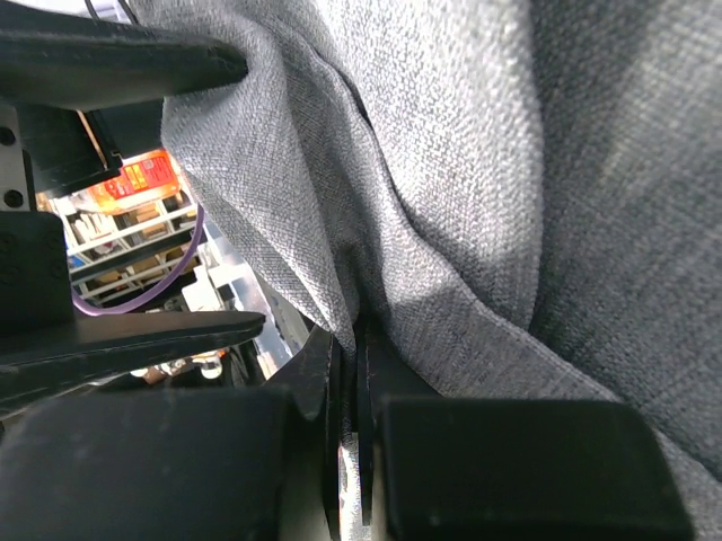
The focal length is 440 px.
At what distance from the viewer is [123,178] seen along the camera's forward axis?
0.72 metres

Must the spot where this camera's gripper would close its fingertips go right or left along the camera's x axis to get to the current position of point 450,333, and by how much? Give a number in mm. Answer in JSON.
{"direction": "right", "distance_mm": 21}

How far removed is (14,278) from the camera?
14.1cm

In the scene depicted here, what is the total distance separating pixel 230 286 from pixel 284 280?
2.301 feet

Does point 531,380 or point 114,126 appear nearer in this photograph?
point 531,380

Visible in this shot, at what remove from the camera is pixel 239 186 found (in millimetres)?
108

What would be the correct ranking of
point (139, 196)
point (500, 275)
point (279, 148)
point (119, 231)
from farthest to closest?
point (119, 231) → point (139, 196) → point (279, 148) → point (500, 275)

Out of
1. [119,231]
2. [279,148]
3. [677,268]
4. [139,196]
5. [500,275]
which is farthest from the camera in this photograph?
[119,231]

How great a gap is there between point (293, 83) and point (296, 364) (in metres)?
0.07

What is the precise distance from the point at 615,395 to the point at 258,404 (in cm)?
6.1

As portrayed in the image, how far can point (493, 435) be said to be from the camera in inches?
1.26

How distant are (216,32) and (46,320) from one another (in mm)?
111

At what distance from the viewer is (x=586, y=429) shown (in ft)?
0.11

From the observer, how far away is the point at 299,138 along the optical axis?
0.12 meters

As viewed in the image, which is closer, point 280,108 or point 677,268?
point 677,268

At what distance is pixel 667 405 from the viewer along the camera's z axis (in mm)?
66

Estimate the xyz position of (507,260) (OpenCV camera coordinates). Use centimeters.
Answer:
(2.5, -0.2, 7.6)

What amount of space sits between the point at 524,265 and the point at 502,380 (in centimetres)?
2.4

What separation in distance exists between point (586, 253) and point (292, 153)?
2.85 inches

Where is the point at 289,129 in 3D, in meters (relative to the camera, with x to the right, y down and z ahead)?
(-0.018, -0.036, 0.111)

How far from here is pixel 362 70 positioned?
0.292 feet

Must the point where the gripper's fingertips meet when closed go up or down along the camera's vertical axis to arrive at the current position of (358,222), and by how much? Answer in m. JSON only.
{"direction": "up", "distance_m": 0.031}

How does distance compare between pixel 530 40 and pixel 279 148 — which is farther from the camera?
pixel 279 148

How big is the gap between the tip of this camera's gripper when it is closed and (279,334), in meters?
0.30

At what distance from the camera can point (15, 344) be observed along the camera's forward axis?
116 mm

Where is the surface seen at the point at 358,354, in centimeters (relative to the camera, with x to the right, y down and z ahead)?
(-0.1, 2.1, 11.0)

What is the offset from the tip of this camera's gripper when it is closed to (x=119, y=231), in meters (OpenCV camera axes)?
(-1.652, -0.278, 2.830)
